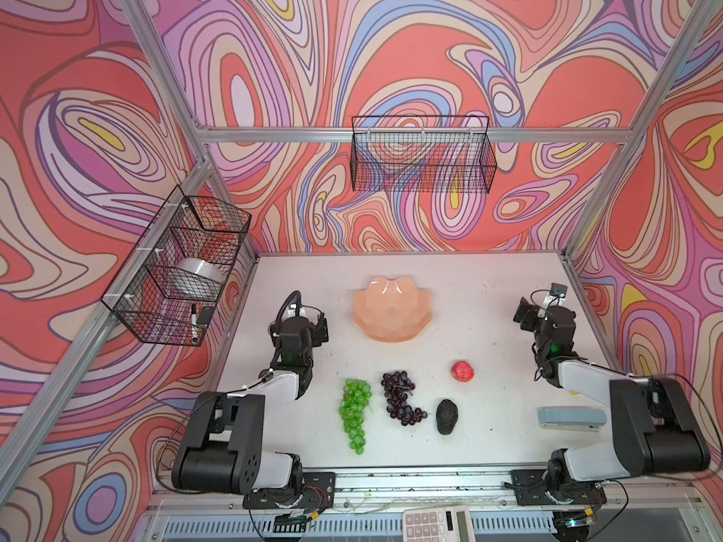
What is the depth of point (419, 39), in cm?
78.6
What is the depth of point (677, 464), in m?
0.441
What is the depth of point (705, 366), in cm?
71.7
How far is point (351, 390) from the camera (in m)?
0.854
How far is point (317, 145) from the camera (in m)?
0.966
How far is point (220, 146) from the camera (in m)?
0.956
